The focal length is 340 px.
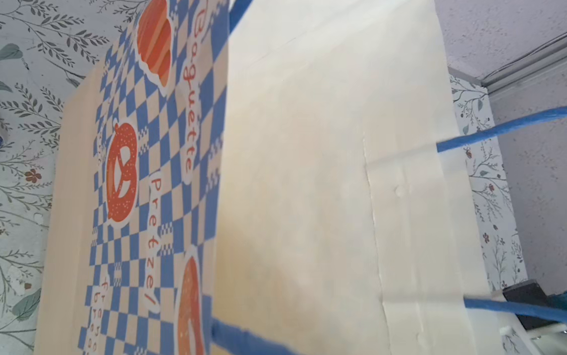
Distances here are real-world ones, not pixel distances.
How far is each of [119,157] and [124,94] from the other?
0.03 meters

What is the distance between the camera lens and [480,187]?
0.74m

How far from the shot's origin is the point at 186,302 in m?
0.10

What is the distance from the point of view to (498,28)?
30.04 inches

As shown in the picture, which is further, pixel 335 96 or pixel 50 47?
pixel 50 47

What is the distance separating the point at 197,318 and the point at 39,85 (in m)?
0.37

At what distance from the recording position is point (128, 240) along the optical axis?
0.14m

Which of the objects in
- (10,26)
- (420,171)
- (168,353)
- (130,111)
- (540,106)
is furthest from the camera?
(540,106)

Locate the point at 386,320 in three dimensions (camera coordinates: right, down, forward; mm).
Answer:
(70, 97, 262)

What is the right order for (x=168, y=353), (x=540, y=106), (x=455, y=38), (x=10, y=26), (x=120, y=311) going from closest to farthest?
(x=168, y=353)
(x=120, y=311)
(x=10, y=26)
(x=455, y=38)
(x=540, y=106)

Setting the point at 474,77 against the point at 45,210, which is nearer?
the point at 45,210

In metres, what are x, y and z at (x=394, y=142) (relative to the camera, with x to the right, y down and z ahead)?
(0.076, -0.023, 0.273)

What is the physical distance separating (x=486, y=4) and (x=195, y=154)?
75.9 cm

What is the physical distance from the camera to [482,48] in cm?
81.7

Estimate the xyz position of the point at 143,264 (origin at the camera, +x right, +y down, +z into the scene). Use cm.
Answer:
(-5.7, 3.3, 12.7)

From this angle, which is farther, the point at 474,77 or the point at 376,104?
the point at 474,77

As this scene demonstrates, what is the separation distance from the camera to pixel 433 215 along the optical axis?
0.27 metres

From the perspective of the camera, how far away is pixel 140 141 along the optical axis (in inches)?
5.71

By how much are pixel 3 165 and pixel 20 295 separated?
0.398ft

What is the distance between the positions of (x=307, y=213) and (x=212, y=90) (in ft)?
0.64

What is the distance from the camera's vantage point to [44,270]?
0.26 m

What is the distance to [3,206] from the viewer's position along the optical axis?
0.28 meters

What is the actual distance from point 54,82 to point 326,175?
30.7 centimetres
